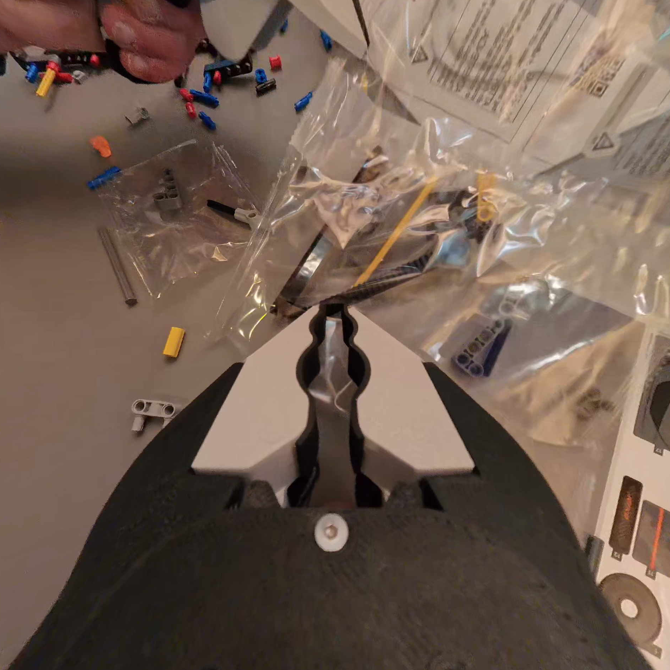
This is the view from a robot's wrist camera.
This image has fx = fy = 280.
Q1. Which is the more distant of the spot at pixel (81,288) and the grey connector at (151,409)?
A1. the spot at pixel (81,288)

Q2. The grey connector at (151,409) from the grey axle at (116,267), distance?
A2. 9.6 centimeters

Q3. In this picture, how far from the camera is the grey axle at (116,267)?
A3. 17.8 centimeters

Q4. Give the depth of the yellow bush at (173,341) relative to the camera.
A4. 15.9 centimeters

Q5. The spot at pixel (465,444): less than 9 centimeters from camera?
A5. yep

